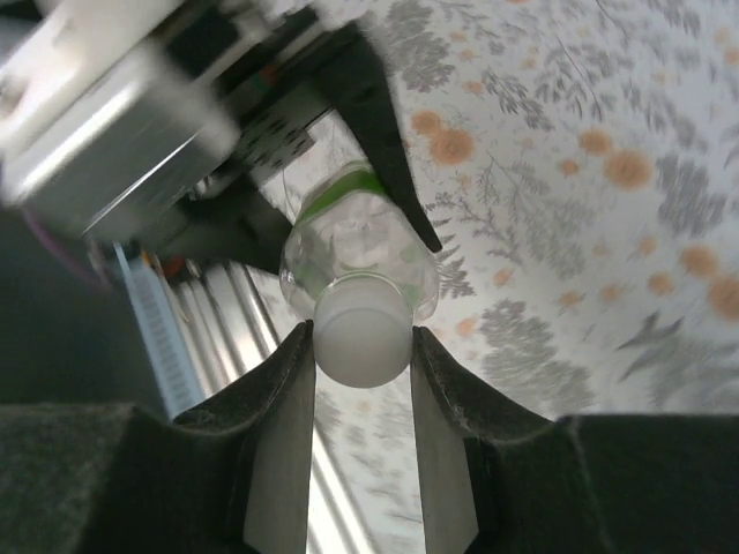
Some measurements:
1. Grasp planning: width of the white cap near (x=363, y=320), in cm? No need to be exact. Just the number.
3
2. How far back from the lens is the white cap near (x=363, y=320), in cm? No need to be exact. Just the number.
14
